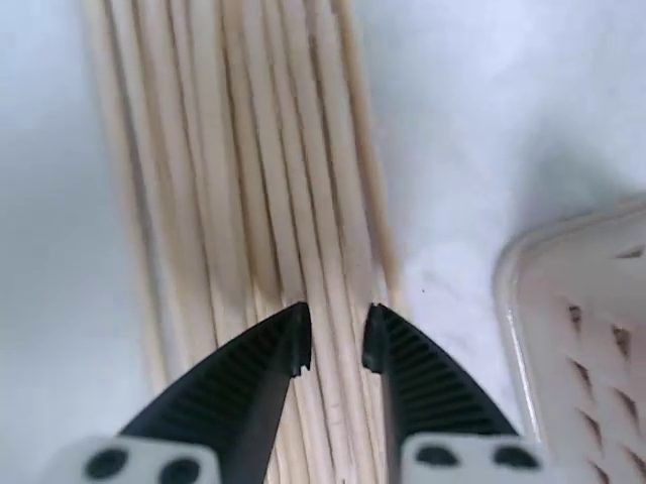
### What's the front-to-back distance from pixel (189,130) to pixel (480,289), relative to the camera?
approx. 2.0 cm

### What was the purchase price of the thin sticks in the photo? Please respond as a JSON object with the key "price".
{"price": "cannot be determined from the photo"}

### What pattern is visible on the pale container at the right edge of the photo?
Rows of small openings

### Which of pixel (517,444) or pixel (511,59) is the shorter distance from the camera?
pixel (517,444)

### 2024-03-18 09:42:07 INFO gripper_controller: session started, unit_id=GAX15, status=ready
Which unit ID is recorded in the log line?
GAX15

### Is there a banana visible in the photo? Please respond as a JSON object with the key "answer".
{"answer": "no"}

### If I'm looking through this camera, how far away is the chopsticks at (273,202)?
approx. 13.5 cm

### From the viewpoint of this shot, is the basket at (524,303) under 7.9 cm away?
no

